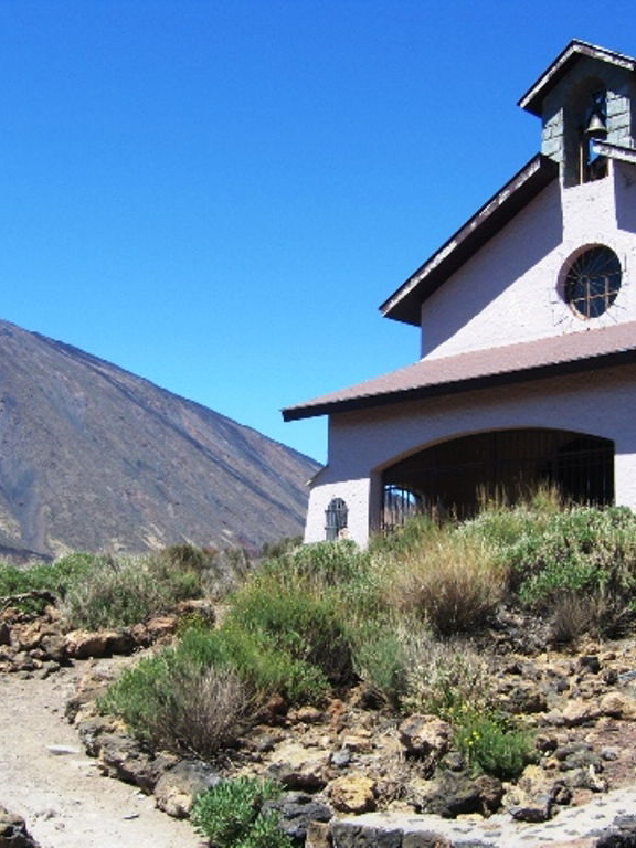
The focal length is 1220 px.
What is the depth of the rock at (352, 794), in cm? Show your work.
Edge pixels: (327, 794), (377, 794)
Real size ≈ 31.3 cm
Size in pixels = 377 - 327 = 50 px
Distance = focal length × real size / size in pixels = 1220 × 31.3 / 50 = 763.7 cm
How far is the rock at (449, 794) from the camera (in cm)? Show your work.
Edge pixels: (423, 800), (482, 800)
Real size ≈ 36.2 cm
Size in pixels = 482 - 423 = 59 px
Distance = focal length × real size / size in pixels = 1220 × 36.2 / 59 = 748.5 cm
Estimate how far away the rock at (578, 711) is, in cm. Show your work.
Edge pixels: (561, 713), (601, 713)
Real size ≈ 29.4 cm
Size in pixels = 601 - 561 = 40 px
Distance = focal length × real size / size in pixels = 1220 × 29.4 / 40 = 896.7 cm
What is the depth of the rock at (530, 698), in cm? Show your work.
Edge pixels: (509, 699), (546, 699)
Real size ≈ 28.0 cm
Size in pixels = 546 - 509 = 37 px
Distance = focal length × real size / size in pixels = 1220 × 28.0 / 37 = 923.2 cm
